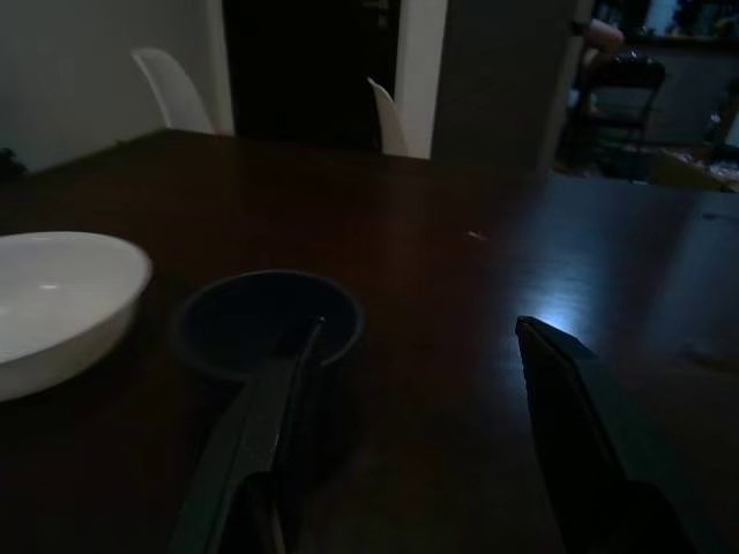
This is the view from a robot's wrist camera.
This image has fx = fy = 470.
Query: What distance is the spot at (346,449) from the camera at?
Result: The depth is 24.7 centimetres.
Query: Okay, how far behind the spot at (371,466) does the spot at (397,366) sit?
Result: Estimated 6.9 centimetres.
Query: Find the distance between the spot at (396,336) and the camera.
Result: Approximately 33.6 centimetres.
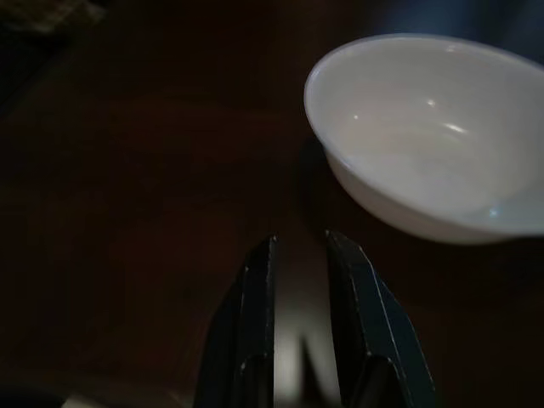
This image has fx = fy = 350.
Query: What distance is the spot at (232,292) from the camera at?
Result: The depth is 7.9 centimetres.
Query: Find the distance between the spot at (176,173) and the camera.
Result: Approximately 22.0 centimetres.
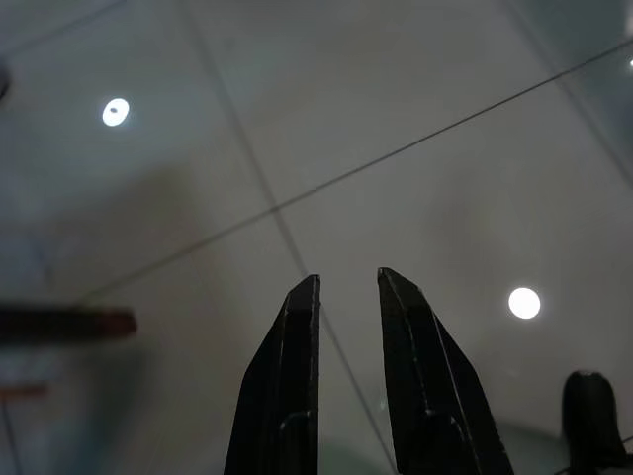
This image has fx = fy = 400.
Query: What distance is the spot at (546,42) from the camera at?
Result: The depth is 81.9 centimetres.
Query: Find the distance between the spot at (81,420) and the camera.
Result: Approximately 79.1 centimetres.
